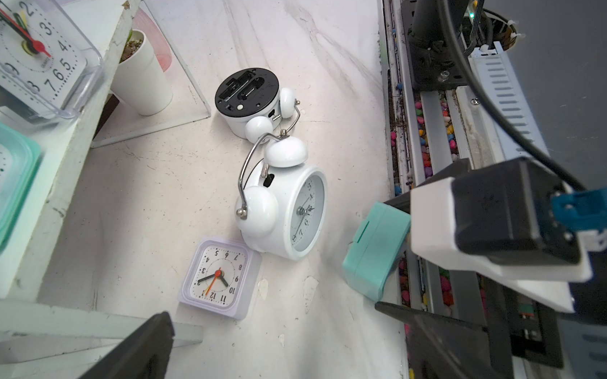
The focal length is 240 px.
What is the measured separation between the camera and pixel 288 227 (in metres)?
0.184

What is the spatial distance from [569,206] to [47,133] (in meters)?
0.258

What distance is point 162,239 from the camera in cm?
28.3

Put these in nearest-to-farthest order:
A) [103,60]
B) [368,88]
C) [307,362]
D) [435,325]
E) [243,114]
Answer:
[435,325]
[103,60]
[307,362]
[243,114]
[368,88]

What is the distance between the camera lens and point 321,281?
0.779 ft

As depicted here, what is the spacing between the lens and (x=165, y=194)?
1.029ft

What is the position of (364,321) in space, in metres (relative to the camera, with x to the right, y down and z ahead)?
(0.053, 0.109, 0.216)

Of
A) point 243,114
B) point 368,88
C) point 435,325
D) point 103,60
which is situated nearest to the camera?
point 435,325

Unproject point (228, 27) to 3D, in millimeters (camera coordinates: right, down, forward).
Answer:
(-154, -310, 493)

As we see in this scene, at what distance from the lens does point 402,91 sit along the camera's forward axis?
346mm

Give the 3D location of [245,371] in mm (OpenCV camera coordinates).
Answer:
(-51, 149, 210)

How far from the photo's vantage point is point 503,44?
35.2 cm

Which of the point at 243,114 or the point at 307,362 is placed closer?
the point at 307,362

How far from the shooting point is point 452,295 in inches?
8.67

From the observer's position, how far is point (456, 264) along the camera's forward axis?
0.102m

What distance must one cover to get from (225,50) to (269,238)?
404 mm

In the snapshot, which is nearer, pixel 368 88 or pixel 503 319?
pixel 503 319

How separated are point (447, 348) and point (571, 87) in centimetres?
38.2

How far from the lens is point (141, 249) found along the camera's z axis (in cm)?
28.1

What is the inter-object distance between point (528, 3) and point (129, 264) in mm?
651

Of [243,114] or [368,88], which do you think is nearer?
[243,114]

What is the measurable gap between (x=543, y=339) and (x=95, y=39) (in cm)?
35.0

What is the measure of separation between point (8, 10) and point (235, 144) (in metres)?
0.226
